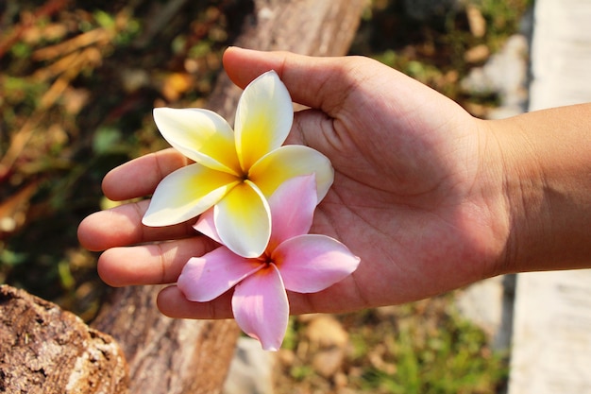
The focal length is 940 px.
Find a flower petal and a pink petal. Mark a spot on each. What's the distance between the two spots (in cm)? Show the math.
Flower petal: pixel (262, 118), depth ~ 37.8 cm
Pink petal: pixel (313, 263), depth ~ 35.6 cm
Gap in the image plane ~ 6.0 cm
Depth gap = 37.8 - 35.6 = 2.2 cm
Straight-line distance = sqrt(gap in the image plane**2 + depth gap**2) = sqrt(6.0**2 + 2.2**2) = 6.4 cm
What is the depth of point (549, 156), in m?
0.389
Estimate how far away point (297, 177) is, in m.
0.362
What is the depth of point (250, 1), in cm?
49.8
